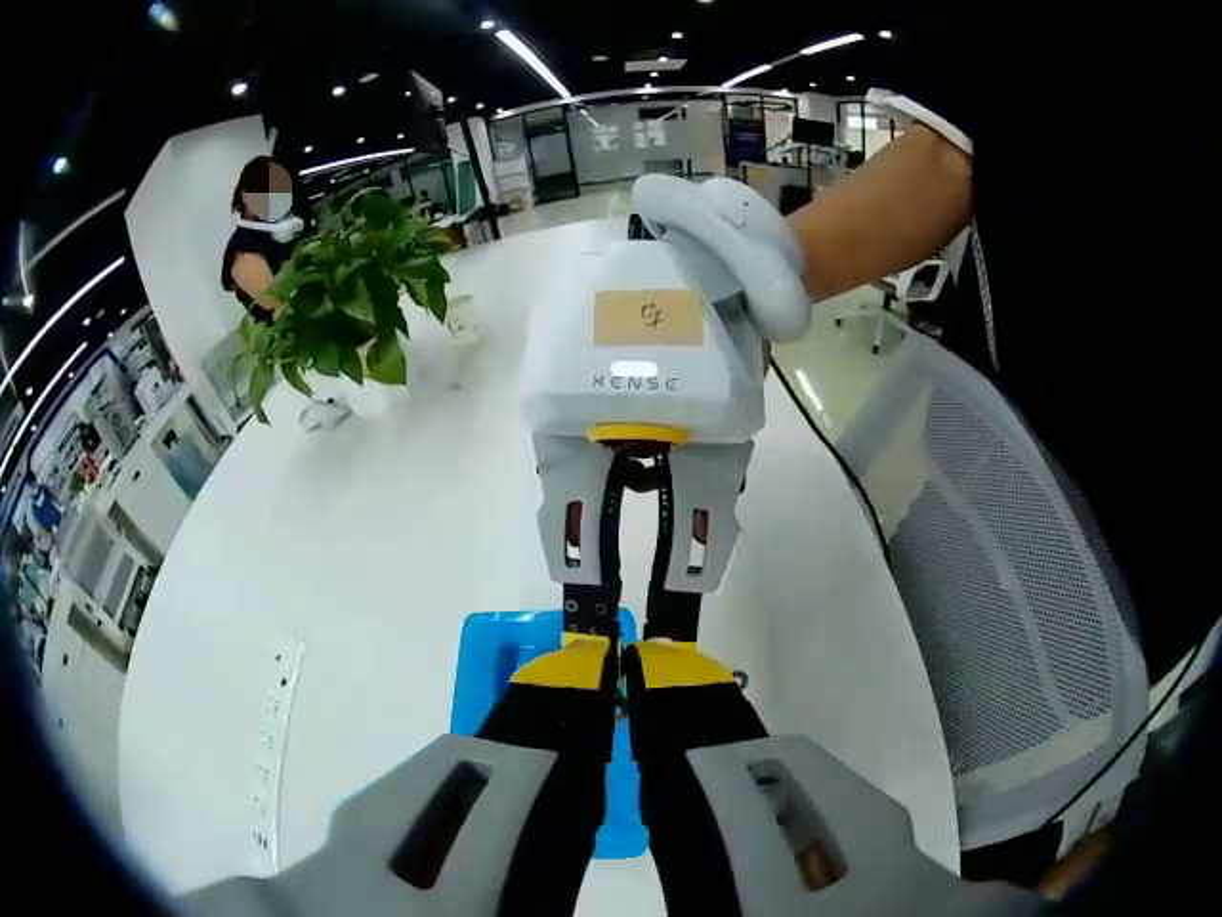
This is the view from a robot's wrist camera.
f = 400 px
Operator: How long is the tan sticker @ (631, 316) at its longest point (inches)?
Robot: Roughly 1.0 inches at its longest.
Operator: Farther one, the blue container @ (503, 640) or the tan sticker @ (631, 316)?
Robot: The blue container, it's more distant.
